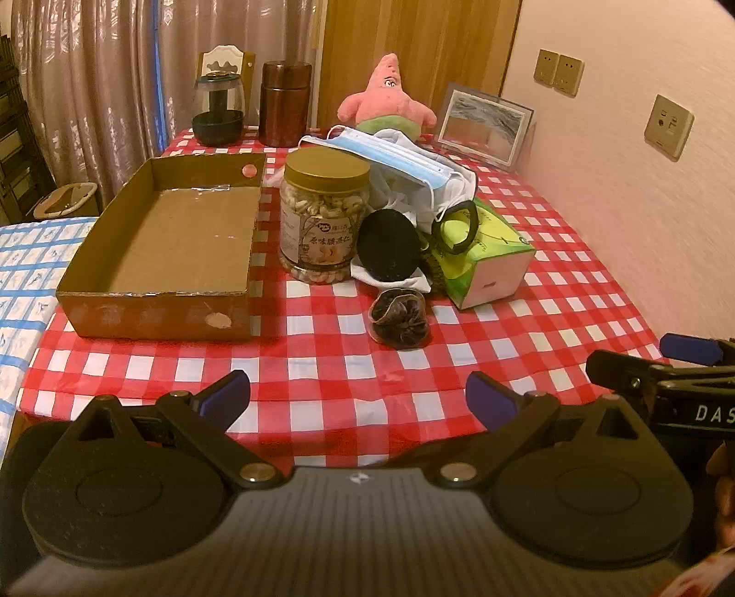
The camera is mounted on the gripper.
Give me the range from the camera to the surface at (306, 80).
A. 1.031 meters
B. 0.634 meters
B. 0.634 meters
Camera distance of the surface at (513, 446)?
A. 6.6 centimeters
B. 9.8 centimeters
A. 6.6 centimeters
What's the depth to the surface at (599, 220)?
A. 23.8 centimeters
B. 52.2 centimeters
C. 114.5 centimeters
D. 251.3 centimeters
B. 52.2 centimeters
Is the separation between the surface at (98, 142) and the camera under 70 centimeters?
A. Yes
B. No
B. No
